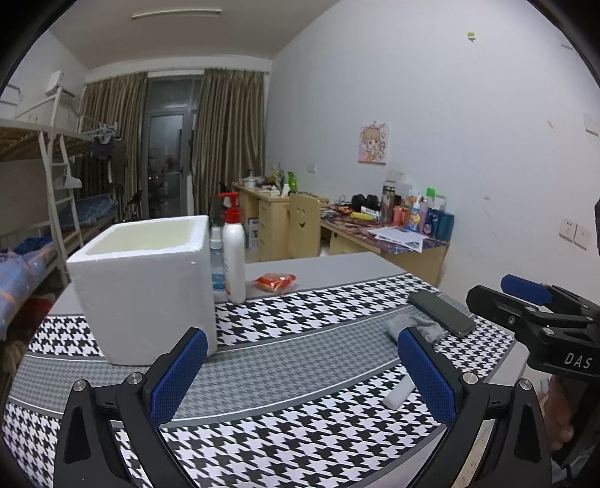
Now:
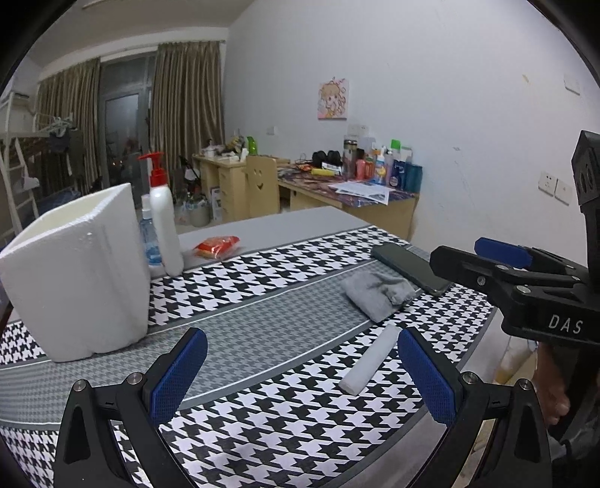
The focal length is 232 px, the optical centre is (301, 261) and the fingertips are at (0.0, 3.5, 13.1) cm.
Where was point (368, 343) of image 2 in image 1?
[392, 378]
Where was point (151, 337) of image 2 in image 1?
[221, 355]
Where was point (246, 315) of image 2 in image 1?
[307, 344]
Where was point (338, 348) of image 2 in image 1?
[368, 380]
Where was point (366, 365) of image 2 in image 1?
[390, 395]
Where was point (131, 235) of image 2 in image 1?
[207, 263]
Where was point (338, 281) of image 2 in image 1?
[381, 321]
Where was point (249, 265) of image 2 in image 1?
[305, 302]
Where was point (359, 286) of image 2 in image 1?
[400, 326]
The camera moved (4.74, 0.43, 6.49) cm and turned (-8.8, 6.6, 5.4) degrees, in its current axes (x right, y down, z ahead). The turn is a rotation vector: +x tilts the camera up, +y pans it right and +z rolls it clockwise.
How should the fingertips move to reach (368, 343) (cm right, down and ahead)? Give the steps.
In image 1: (392, 378)
Lens distortion: too large to triangulate
Estimated depth ≈ 24.8 cm
Right of the camera ≈ 7.7 cm
Down from the camera ≈ 9.4 cm
Offset = (right, down, depth) - fingertips = (7.7, 9.4, 24.8) - (0.0, 3.5, 13.1) = (7.7, 5.9, 11.7) cm
Between the fingers? no
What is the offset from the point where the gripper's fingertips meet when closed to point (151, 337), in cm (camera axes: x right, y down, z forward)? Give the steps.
In image 1: (221, 355)
Lens distortion: too large to triangulate
Estimated depth ≈ 22.7 cm
Right of the camera ≈ -18.2 cm
Down from the camera ≈ 9.2 cm
Offset = (right, down, depth) - fingertips = (-18.2, 9.2, 22.7) - (0.0, 3.5, 13.1) = (-18.2, 5.7, 9.6) cm
Between the fingers? no
